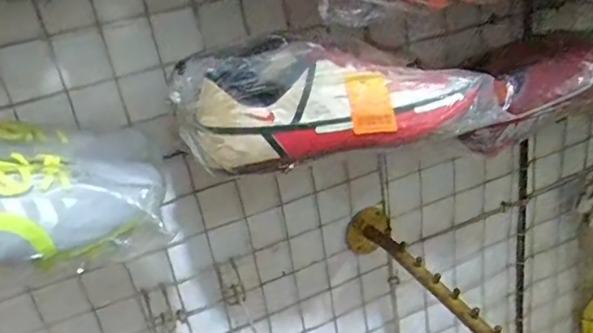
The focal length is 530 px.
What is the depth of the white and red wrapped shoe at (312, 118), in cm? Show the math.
Edge pixels: (179, 137), (493, 77)
Physical size across the view ≈ 29.4 cm
Apparent size = √((493 − 179)² + (137 − 77)²) = 320 px
Depth = focal length × physical size / apparent size = 530 × 29.4 / 320 = 48.7 cm
